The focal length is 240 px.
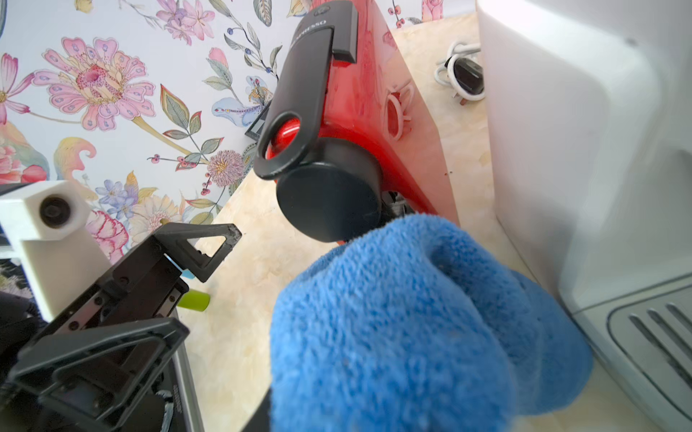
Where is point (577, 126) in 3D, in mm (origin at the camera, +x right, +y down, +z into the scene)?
(87, -27, 87)

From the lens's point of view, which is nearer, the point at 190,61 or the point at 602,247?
the point at 602,247

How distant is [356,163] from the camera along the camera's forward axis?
0.407 ft

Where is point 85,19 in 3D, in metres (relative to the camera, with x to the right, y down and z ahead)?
(-0.423, -0.292, 0.403)

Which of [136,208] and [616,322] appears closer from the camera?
[616,322]

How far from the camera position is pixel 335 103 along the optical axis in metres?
0.13

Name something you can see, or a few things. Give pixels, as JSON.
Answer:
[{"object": "blue cloth", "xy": [412, 322]}]

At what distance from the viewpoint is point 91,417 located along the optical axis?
0.13 meters

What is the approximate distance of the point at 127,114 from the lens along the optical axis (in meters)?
0.47

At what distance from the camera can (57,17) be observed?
1.262ft

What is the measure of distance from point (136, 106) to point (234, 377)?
0.49 metres

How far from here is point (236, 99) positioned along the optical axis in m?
0.58

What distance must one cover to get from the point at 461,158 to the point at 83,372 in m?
0.35

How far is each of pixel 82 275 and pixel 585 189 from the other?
11.99 inches

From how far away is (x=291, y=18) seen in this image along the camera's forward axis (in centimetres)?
59.9

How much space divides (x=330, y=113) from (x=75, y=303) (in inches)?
8.42

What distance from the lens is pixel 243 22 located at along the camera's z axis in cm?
53.9

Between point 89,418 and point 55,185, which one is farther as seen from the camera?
point 55,185
